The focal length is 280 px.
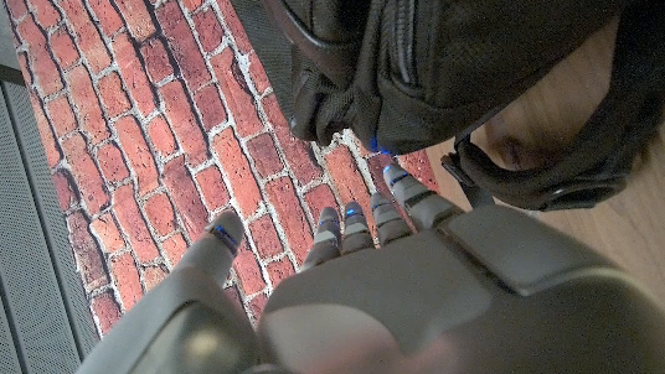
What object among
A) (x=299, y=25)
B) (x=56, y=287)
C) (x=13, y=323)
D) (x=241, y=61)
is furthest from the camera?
(x=56, y=287)

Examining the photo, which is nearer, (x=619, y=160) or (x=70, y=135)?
(x=619, y=160)

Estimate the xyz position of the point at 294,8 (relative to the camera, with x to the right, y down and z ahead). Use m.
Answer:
(-0.017, -0.072, 0.118)

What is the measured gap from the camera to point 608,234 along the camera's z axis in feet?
0.637

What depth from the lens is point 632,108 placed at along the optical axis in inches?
4.44

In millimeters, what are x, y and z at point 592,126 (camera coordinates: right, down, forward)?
(108, -23, 123)

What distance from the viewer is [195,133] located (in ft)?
1.932

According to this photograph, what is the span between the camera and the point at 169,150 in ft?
1.955

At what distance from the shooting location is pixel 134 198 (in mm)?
603

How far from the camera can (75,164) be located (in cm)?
60.7

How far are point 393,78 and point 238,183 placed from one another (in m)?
0.530

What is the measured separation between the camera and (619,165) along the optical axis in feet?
0.457

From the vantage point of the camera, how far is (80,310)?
3.873 ft

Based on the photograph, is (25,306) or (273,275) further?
(25,306)

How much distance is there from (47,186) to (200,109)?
1.237m

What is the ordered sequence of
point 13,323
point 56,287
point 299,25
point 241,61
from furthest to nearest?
point 56,287, point 13,323, point 241,61, point 299,25

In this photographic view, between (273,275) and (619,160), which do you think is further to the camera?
(273,275)

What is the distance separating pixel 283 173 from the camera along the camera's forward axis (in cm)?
57.9

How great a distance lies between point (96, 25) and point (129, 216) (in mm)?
412

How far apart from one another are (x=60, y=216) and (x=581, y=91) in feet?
5.896

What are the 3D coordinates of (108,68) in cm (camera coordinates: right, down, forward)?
(-52.0, -25.2, 60.0)

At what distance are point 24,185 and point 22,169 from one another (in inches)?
2.80

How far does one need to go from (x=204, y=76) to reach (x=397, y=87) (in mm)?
596
